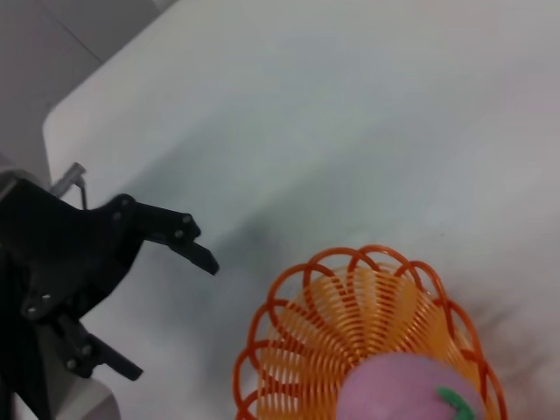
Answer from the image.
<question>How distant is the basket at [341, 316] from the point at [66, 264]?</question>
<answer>Around 15.2 centimeters</answer>
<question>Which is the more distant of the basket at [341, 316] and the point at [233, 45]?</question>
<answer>The point at [233, 45]</answer>
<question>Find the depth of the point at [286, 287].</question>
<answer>Around 34.2 centimeters</answer>
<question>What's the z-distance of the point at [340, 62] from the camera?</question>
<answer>Around 43.8 centimeters</answer>
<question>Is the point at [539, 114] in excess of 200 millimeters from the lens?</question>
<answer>Yes</answer>
